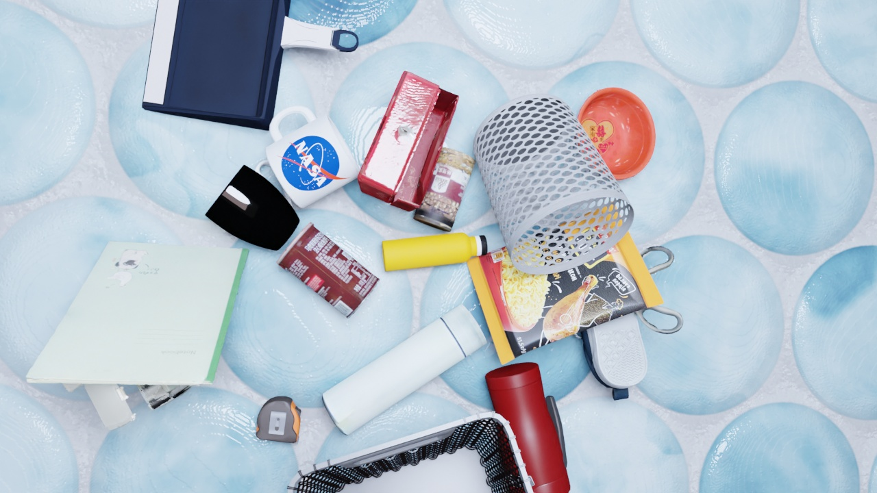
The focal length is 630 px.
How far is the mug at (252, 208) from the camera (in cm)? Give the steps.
Endpoints: (223, 189), (289, 237)
True size ≈ 10.8 cm
Size in pixels = √((289 − 223)² + (237 − 189)²) = 82 px
Distance from the camera = focal length × true size ÷ size in pixels = 630 × 10.8 ÷ 82 = 83.0 cm
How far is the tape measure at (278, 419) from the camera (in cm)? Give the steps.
Endpoints: (278, 396), (278, 441)
True size ≈ 6.2 cm
Size in pixels = 441 − 396 = 45 px
Distance from the camera = focal length × true size ÷ size in pixels = 630 × 6.2 ÷ 45 = 86.8 cm
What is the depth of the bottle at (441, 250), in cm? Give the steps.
Endpoints: (382, 256), (487, 244)
True size ≈ 14.6 cm
Size in pixels = √((487 − 382)² + (256 − 244)²) = 106 px
Distance from the camera = focal length × true size ÷ size in pixels = 630 × 14.6 ÷ 106 = 86.8 cm
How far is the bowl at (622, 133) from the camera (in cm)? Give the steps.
Endpoints: (593, 92), (643, 169)
True size ≈ 13.0 cm
Size in pixels = √((643 − 593)² + (169 − 92)²) = 92 px
Distance from the camera = focal length × true size ÷ size in pixels = 630 × 13.0 ÷ 92 = 89.0 cm
